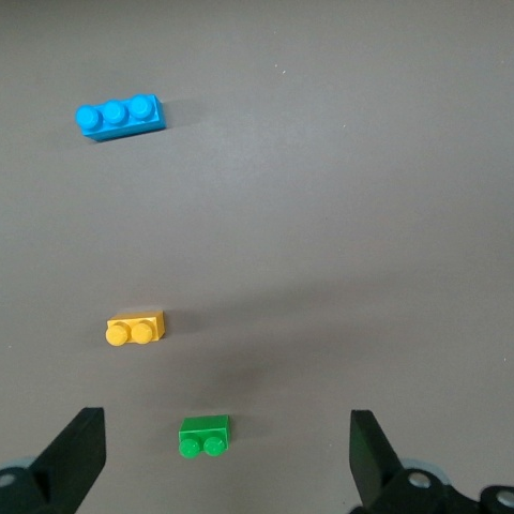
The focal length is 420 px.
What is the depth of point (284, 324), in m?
0.557
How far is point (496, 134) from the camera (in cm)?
52.8
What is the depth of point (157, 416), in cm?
57.2
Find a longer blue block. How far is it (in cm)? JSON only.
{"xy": [121, 117], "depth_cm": 47.9}
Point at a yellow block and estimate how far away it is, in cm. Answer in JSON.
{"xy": [136, 329], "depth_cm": 50.6}
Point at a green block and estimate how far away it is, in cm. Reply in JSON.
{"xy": [205, 437], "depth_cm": 53.1}
